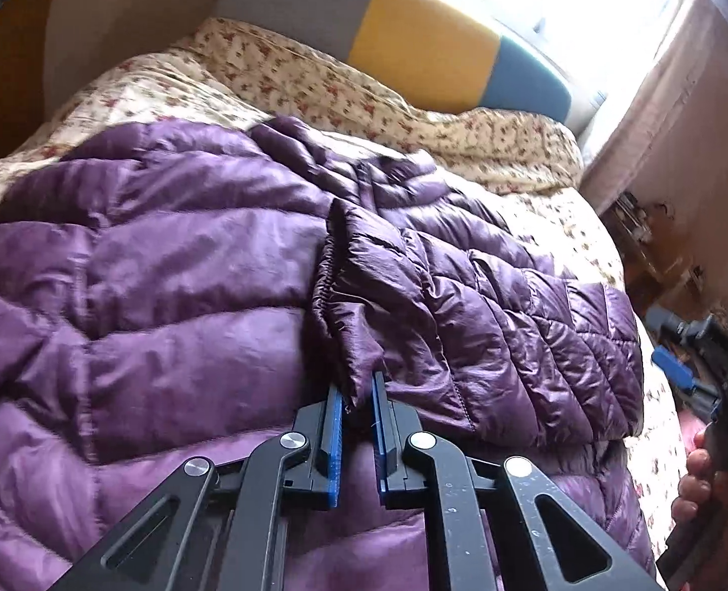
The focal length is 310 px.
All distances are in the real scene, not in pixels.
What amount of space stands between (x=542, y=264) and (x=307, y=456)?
27.0 cm

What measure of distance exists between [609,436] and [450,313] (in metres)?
0.16

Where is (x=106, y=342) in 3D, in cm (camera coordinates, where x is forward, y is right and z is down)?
(8.8, -9.9, 1.7)

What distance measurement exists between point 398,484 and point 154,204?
16.2cm

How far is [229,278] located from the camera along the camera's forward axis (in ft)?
0.43

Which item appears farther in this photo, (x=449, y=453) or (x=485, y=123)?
(x=485, y=123)

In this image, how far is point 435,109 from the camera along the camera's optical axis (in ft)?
2.29

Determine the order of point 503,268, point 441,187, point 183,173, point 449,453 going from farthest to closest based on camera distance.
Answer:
point 441,187
point 503,268
point 183,173
point 449,453

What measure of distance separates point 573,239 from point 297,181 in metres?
0.86

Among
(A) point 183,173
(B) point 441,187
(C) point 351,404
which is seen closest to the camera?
(C) point 351,404

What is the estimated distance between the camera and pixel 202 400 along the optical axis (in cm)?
9.7

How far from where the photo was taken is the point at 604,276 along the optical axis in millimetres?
655

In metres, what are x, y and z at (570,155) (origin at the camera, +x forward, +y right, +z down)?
(0.789, 0.688, -0.470)

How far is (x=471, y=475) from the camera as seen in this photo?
6.5 cm

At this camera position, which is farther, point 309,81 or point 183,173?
point 309,81

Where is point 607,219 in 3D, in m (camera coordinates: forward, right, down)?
(1.176, 1.220, -0.394)

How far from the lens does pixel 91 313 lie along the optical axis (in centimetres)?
9.0

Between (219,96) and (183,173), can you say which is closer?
(183,173)

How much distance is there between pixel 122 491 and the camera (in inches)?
2.47

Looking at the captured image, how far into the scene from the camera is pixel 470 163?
30.62 inches

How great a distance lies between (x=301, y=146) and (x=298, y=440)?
0.653 feet

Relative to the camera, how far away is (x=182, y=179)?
143mm

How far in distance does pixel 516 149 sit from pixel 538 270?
74.8cm
